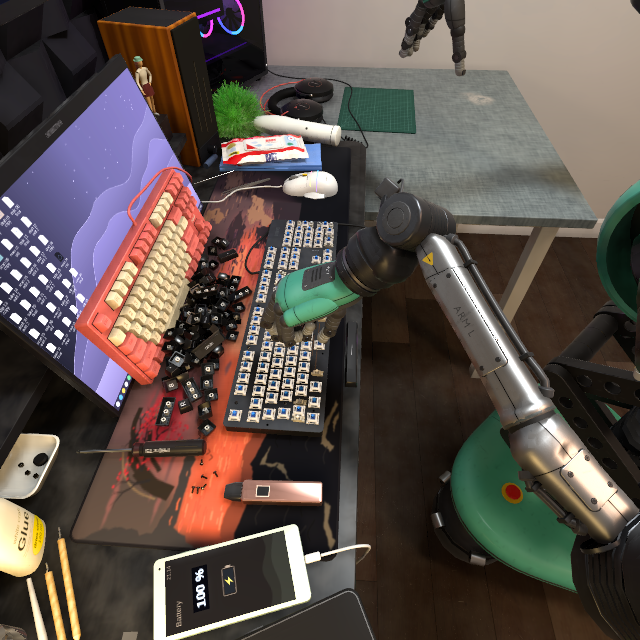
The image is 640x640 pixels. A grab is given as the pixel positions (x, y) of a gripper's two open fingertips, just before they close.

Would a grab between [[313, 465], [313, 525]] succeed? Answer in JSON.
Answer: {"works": false, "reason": "off_balance"}

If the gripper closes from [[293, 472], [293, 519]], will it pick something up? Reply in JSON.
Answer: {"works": true}

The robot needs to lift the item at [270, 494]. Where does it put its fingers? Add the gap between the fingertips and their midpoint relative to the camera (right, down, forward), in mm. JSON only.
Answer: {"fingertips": [[273, 515], [276, 474]], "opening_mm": 47, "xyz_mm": [-53, 204, 499]}

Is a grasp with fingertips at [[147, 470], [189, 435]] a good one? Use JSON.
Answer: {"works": true}

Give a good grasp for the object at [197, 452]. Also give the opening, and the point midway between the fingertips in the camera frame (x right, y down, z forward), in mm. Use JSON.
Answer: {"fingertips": [[139, 468], [147, 437]], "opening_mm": 41, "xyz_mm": [-221, 166, 532]}

